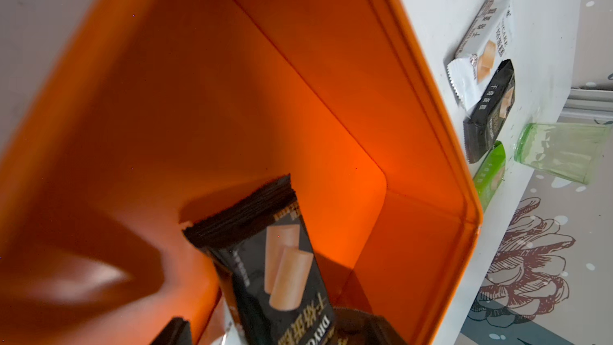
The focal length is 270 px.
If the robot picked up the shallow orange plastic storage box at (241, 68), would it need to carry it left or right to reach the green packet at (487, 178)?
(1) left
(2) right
(2)
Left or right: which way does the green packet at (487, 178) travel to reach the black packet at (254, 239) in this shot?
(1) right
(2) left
(2)
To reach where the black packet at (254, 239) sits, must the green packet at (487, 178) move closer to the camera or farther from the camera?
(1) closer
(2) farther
(1)
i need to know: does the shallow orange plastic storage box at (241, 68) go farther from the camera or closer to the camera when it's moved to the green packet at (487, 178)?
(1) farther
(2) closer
(1)
